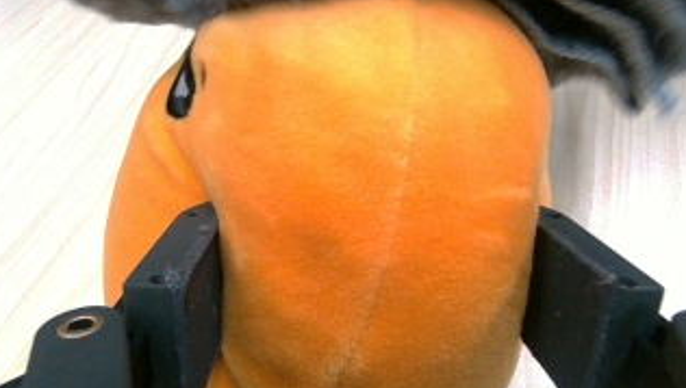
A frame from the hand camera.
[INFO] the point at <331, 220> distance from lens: 74 mm
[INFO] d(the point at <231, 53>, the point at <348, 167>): 30 mm
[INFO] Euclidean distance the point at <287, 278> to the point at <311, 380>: 17 mm
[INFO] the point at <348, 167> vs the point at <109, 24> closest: the point at <348, 167>
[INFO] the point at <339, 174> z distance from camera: 74 mm
